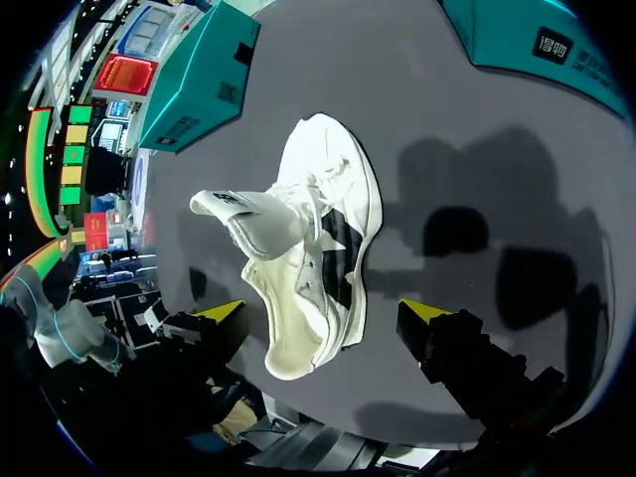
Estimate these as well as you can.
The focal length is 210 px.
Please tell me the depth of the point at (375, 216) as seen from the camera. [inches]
The point at (375, 216) sits about 8.5 in away.
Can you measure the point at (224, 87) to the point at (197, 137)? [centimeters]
About 19.6 cm.
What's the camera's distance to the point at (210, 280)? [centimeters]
Looks like 43.1 cm.
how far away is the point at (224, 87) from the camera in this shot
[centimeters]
The camera is 29.9 cm from the point at (224, 87).
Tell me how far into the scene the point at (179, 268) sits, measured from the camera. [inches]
Close to 21.3 in.
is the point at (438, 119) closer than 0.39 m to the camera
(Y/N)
Y
